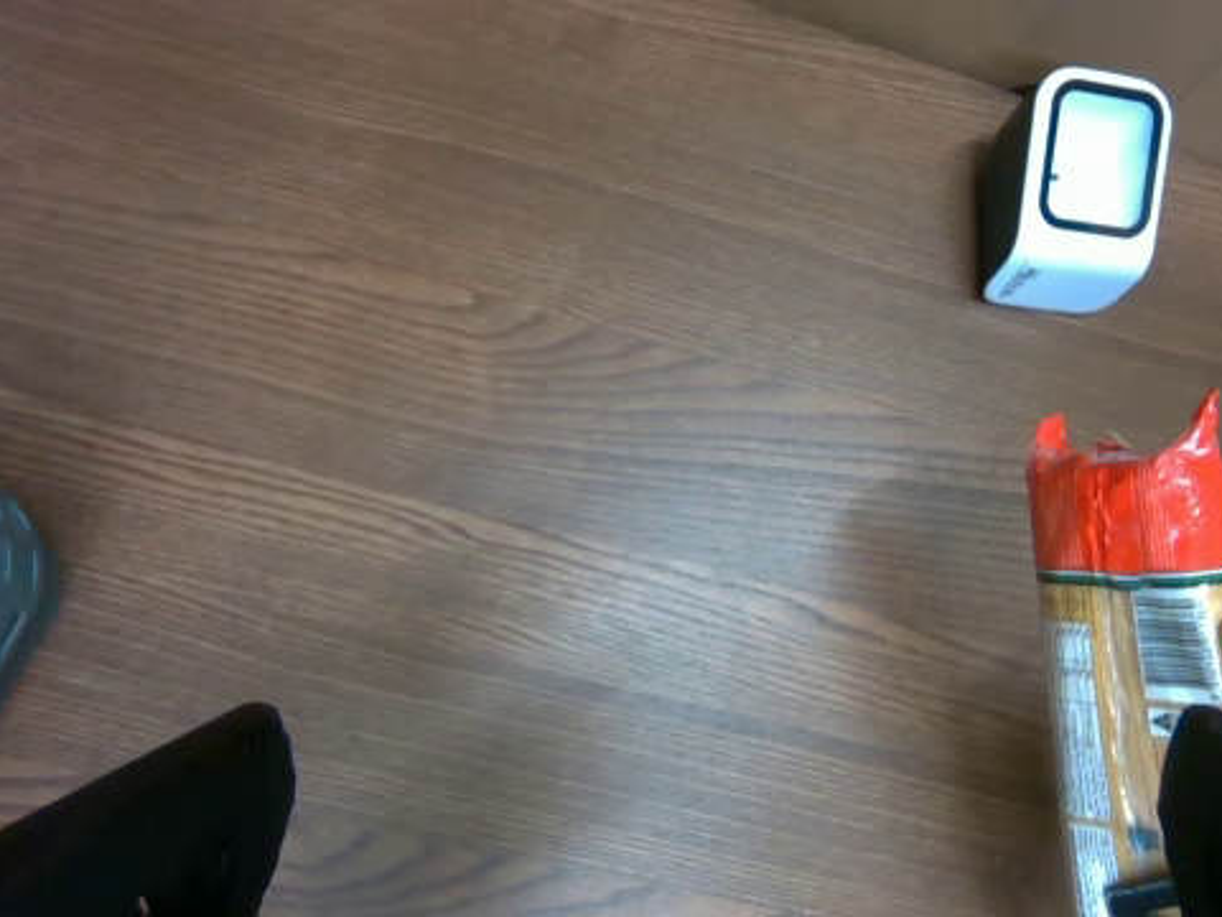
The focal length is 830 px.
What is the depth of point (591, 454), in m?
0.459
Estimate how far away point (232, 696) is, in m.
0.399
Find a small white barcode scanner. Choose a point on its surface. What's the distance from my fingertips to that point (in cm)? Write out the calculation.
Where the fingertips would meet: pixel (706, 753), depth ≈ 9.5 cm
Small white barcode scanner: pixel (1075, 164), depth ≈ 47.5 cm
Forward = object depth − fingertip depth = 47.5 − 9.5 = 38.0 cm
Right of the fingertips ≈ 20.9 cm
Down from the fingertips ≈ -20.5 cm
Distance = √(forward² + right² + down²) = √(38.0² + 20.9² + (-20.5)²) = 48.0 cm
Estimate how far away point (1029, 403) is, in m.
0.520
